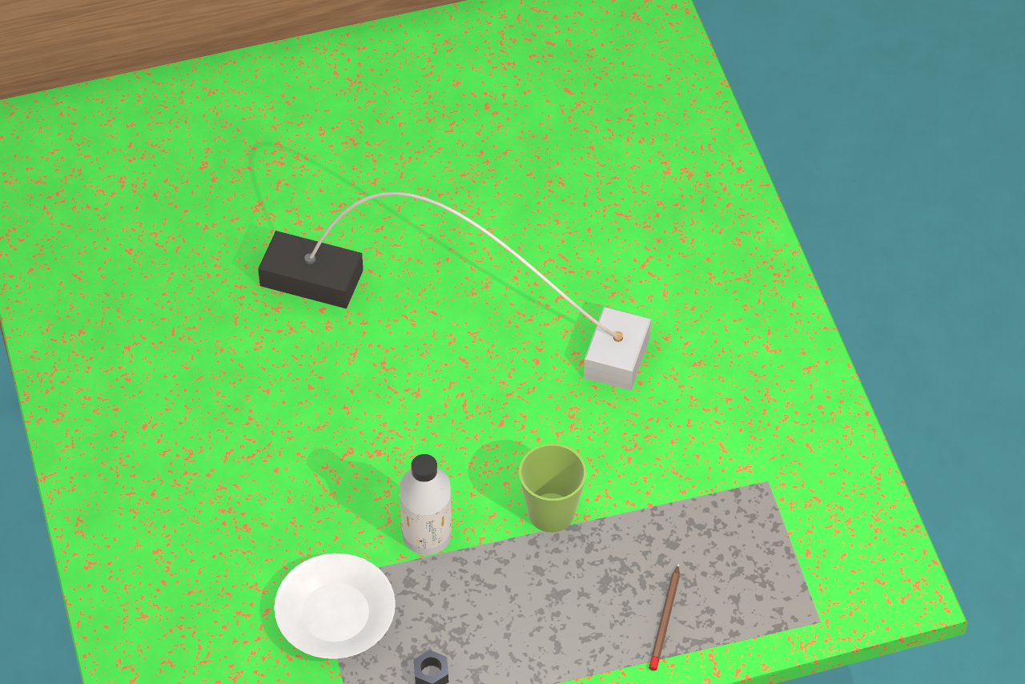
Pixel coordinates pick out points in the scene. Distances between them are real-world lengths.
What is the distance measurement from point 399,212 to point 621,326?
35.6 cm

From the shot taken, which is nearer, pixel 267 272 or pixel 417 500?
pixel 417 500

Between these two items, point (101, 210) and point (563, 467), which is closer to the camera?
point (563, 467)

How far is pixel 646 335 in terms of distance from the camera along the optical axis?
3391mm

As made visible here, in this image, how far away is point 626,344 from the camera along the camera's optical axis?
11.053ft

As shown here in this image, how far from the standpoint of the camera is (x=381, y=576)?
3.206 m

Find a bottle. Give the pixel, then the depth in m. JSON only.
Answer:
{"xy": [425, 506], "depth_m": 3.159}

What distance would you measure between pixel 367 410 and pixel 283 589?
0.281 m

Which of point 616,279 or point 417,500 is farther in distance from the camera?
point 616,279

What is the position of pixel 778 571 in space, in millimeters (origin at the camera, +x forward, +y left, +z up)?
(3236, -316, -272)

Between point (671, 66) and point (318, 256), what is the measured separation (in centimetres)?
58.3

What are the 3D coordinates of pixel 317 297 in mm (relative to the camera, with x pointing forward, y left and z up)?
(3451, 247, 56)

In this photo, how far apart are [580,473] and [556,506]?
53 mm

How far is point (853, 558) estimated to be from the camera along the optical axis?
10.654 ft

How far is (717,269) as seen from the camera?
3.493 meters

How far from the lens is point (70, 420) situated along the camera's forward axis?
11.004ft

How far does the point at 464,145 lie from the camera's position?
360.9 centimetres

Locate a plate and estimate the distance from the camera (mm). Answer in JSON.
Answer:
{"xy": [335, 605], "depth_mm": 3201}

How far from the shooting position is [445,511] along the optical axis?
10.464 feet
